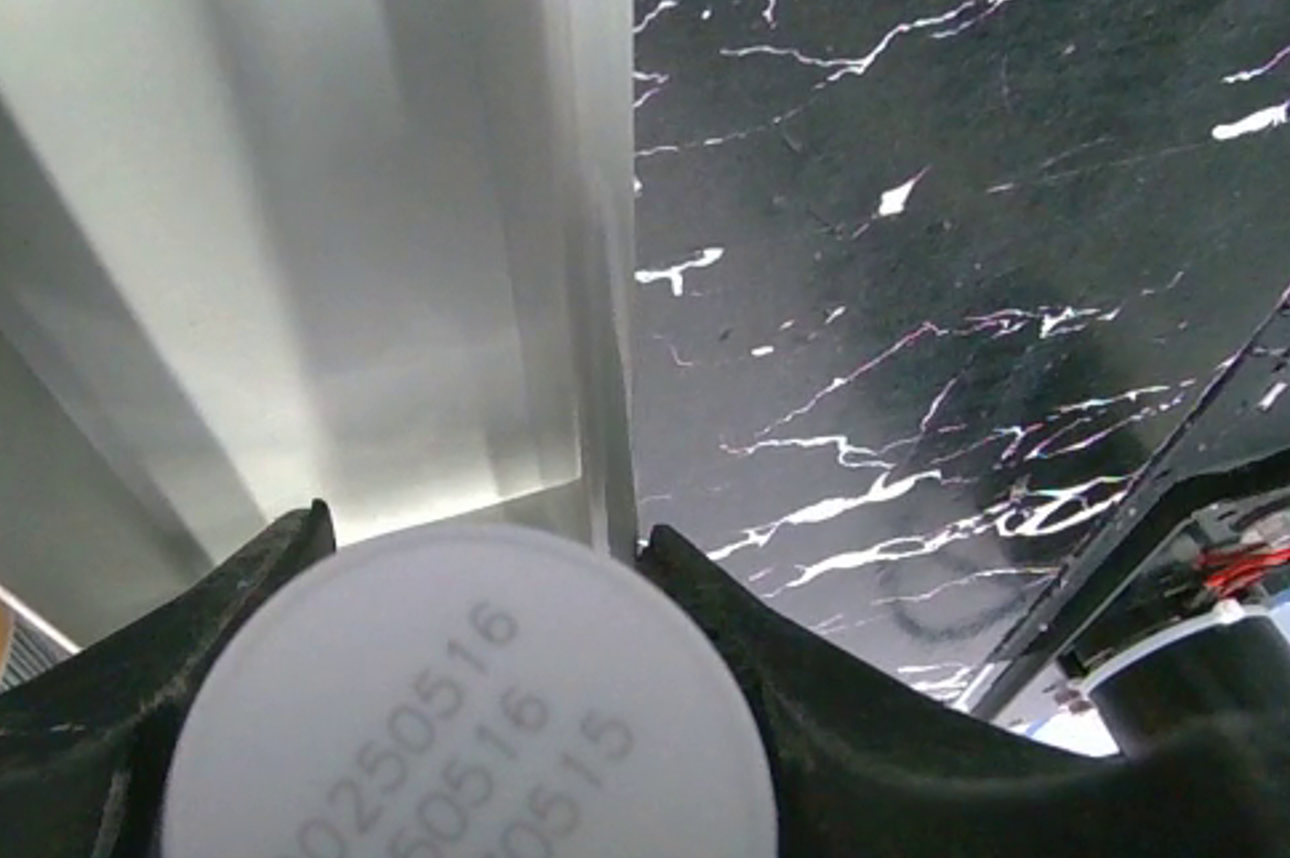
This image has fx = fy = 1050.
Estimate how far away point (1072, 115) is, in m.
0.15
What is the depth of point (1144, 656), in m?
0.33
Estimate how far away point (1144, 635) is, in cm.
33.6
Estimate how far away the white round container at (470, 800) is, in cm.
7.2
